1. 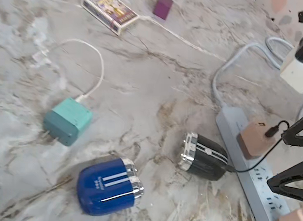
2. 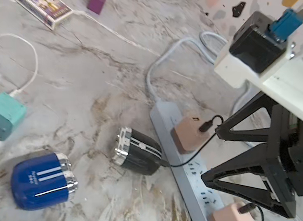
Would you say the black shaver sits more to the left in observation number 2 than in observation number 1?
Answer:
Yes.
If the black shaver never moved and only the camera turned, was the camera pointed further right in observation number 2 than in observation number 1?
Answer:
Yes.
